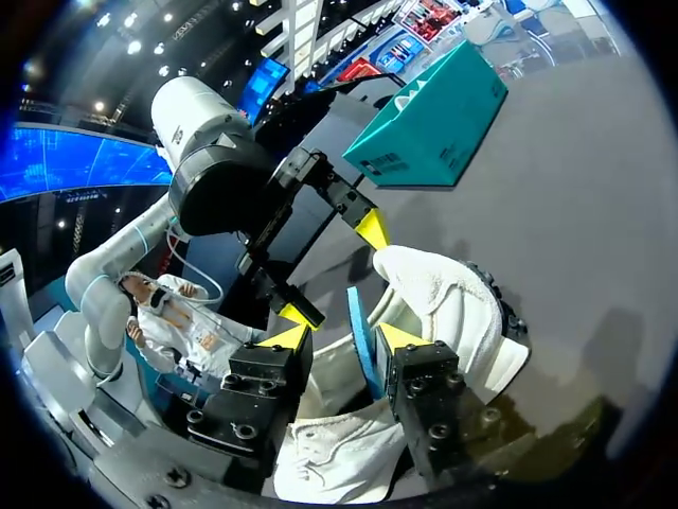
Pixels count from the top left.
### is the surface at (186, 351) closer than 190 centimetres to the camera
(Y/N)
Y

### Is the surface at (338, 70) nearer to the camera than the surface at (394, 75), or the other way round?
The surface at (394, 75)

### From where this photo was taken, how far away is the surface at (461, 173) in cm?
31.9 centimetres

